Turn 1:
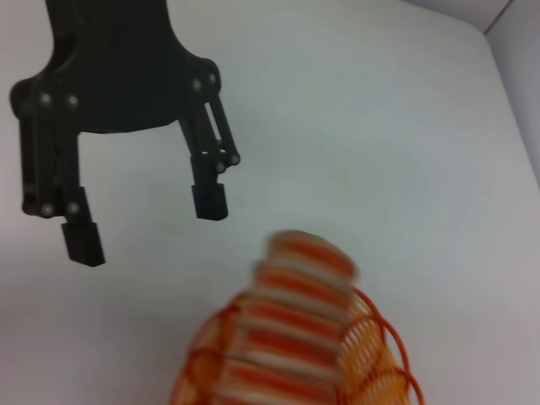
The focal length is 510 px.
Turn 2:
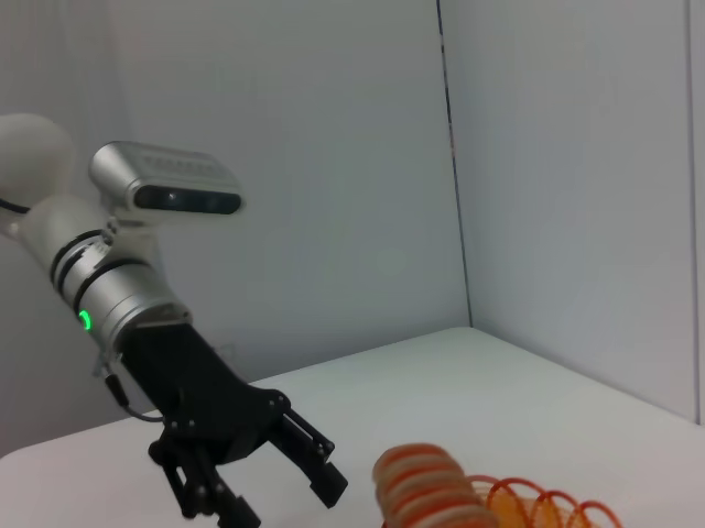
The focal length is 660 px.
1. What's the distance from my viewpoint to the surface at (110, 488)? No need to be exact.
Estimated at 61 cm.
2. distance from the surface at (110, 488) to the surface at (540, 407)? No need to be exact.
approx 41 cm
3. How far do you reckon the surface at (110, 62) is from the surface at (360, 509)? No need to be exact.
Around 54 cm, point to point.
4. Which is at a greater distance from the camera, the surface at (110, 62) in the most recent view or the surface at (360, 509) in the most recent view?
I'd go with the surface at (110, 62) in the most recent view.
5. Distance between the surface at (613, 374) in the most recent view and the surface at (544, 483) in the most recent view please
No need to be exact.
My estimate is 19 cm.
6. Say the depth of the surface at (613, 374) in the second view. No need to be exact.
It's about 66 cm away.
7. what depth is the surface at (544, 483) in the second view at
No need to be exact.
52 cm, roughly.
